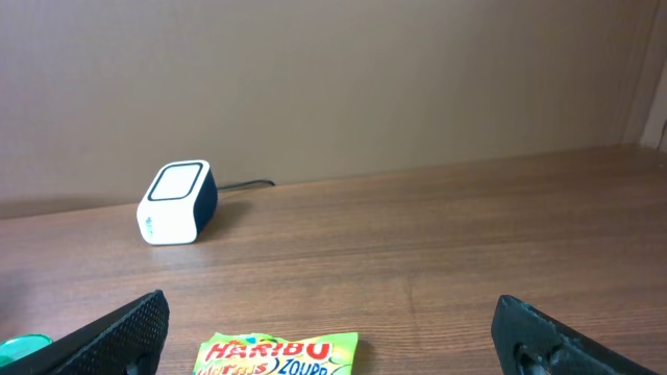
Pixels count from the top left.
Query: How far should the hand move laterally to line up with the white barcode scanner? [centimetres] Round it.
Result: Laterally, the white barcode scanner lies away from the gripper tips by 22 cm left.
